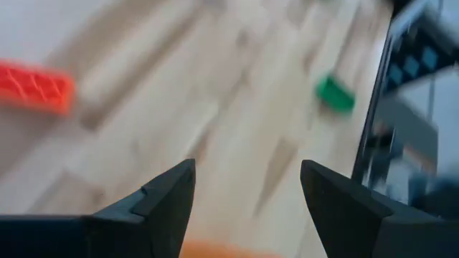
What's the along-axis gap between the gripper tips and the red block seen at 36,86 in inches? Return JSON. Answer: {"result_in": 4}
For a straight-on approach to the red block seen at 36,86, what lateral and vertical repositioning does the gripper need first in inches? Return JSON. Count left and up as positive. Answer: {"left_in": 7, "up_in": 1}
